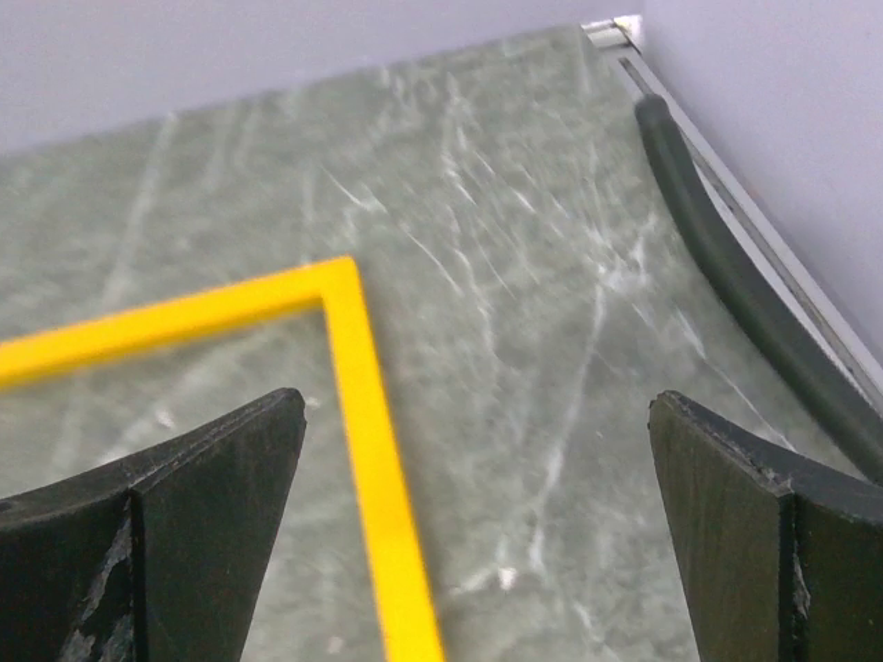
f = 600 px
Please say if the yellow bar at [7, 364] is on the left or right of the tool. Left
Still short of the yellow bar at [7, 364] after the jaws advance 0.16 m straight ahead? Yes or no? No
